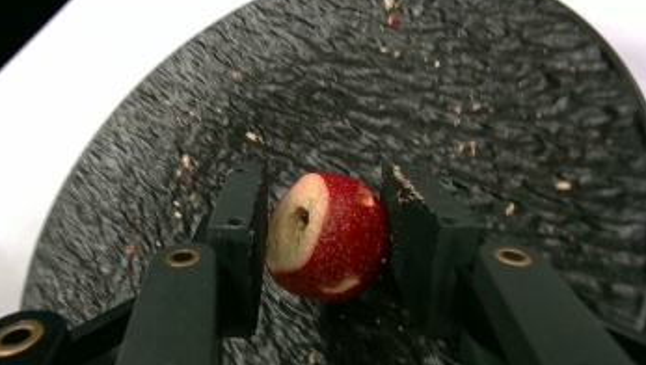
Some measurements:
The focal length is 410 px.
[INFO] the spot at <332, 166> camera distance: 5.5 inches.
[INFO] can see the plate: Yes.
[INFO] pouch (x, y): Not in frame.
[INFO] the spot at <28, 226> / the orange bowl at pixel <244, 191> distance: No orange bowl in view.
[INFO] the spot at <77, 34> z-depth: 14.4 inches.
